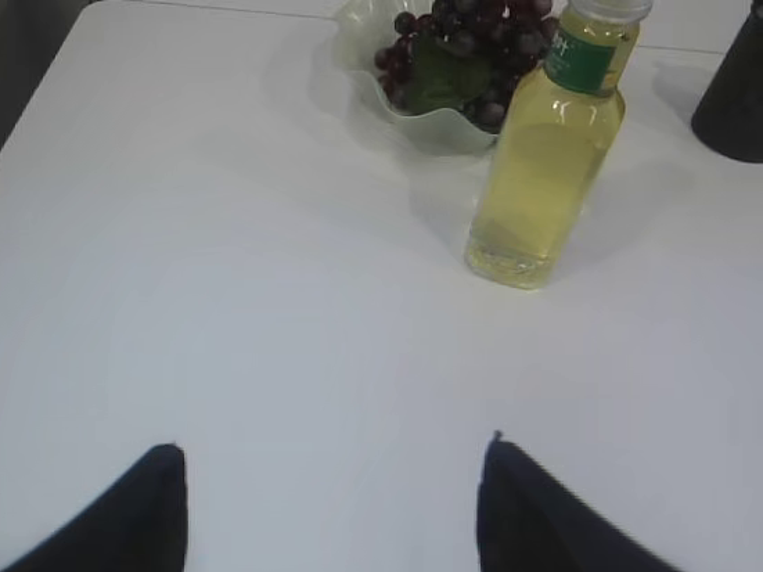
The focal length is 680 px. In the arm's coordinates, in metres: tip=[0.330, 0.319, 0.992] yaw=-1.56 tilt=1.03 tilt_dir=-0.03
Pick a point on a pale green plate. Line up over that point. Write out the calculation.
Pale green plate: at (424, 128)
Spot straight below the gripper: below the picture
Offset right in the picture ≈ 0.091 m
Offset up in the picture ≈ 0.388 m
Picture right, in the arm's axes = (cos(yaw), sin(yaw)) = (cos(-1.56), sin(-1.56)) = (0.011, -1.000)
Picture up, in the arm's axes = (-sin(yaw), cos(yaw)) = (1.000, 0.011)
Move = offset right × picture right + offset up × picture up = 0.091 × (0.011, -1.000) + 0.388 × (1.000, 0.011) = (0.389, -0.087) m
Target = tip + move = (0.330, 0.319) + (0.389, -0.087) = (0.719, 0.232) m
Length of the move = √(0.389² + (-0.087)²) = 0.399 m
Lined up before the move (within 0.02 m)? 0.399 ≥ 0.02, so no
